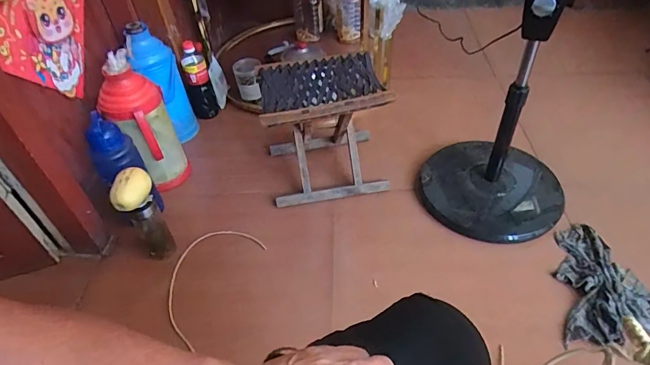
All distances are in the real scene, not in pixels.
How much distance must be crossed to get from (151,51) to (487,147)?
96.4 centimetres

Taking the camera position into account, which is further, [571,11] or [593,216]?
[571,11]

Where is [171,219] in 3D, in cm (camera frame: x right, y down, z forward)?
(-40.7, 9.9, 110.2)

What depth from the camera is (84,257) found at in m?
1.023

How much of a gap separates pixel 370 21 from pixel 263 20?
0.614m

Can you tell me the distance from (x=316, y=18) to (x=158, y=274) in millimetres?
1302

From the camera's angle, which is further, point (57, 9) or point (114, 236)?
point (114, 236)

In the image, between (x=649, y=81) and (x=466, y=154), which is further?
(x=649, y=81)

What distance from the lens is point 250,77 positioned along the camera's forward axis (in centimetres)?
134.8

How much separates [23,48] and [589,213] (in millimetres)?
1344

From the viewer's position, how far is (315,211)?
110.9cm

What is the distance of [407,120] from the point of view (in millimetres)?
1458

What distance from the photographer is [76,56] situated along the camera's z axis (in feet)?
3.341

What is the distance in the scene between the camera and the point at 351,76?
3.380ft

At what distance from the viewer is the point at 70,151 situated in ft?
3.259

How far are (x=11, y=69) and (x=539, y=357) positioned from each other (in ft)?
3.882

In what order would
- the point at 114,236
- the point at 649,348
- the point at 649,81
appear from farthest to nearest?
the point at 649,81, the point at 114,236, the point at 649,348

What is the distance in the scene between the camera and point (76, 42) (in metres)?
1.013

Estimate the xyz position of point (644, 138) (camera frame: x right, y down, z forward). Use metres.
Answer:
(0.956, -0.132, 1.244)

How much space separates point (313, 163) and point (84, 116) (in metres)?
0.618

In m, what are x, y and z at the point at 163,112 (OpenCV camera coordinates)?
(-0.410, -0.177, 1.058)

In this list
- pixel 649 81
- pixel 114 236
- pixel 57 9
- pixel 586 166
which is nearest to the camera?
pixel 57 9

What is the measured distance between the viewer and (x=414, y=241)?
3.350 ft
